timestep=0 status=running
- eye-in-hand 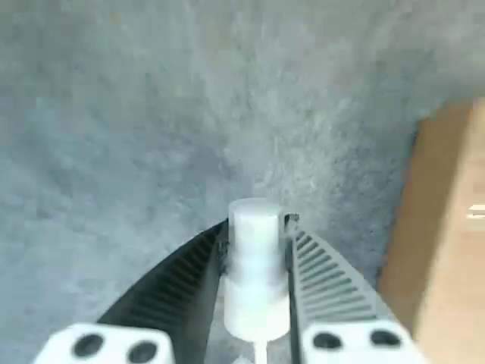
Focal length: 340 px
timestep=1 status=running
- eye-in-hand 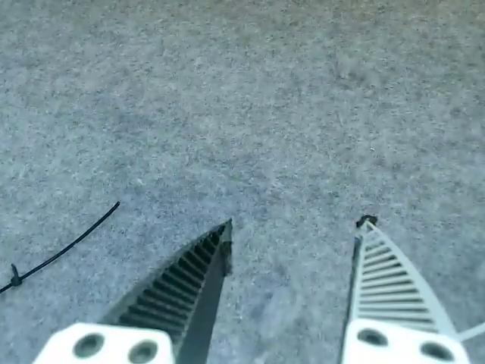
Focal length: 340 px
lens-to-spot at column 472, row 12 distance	26.0 cm.
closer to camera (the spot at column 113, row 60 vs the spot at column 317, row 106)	The spot at column 317, row 106.
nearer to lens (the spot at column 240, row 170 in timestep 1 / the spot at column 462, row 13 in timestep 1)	The spot at column 240, row 170 in timestep 1.
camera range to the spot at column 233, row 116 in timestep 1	24.3 cm.
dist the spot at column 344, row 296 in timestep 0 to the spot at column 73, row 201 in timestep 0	12.8 cm.
